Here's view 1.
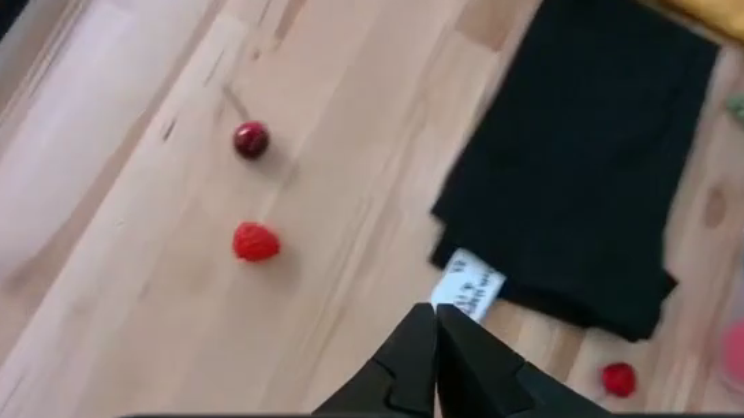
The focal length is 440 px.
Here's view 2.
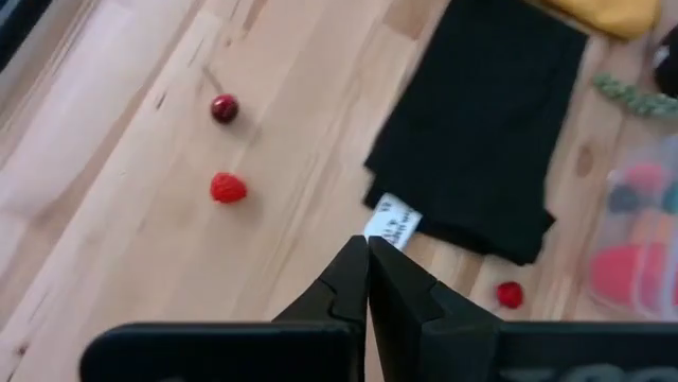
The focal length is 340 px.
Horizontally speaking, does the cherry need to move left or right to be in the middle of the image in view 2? right
